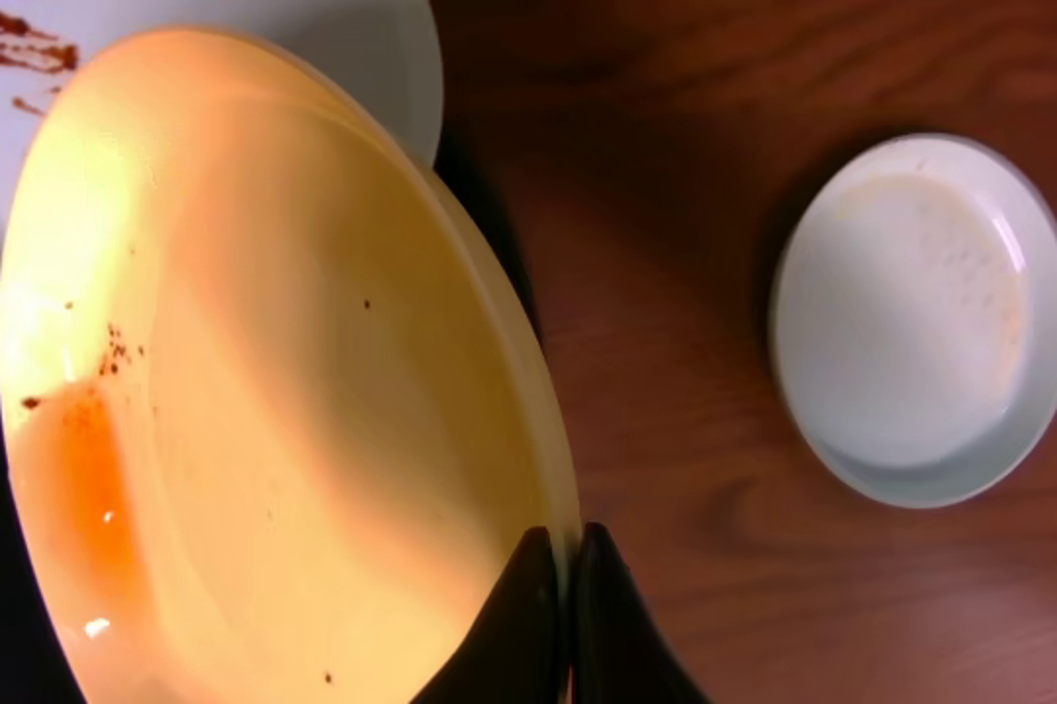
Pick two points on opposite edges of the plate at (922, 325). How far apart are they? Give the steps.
Real size: about 19.4 cm
Opposite edges: (922, 135), (922, 505)
Apparent size = 505 - 135 = 370 px
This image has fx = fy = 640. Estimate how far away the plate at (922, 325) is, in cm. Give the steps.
Depth = focal length * real size / apparent size = 640 * 19.4 / 370 = 33.6 cm
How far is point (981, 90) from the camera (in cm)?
35.1
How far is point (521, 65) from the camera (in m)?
0.28
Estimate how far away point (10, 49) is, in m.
0.22
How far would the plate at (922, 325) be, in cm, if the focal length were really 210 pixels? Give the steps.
Depth = focal length * real size / apparent size = 210 * 19.4 / 370 = 11.0 cm
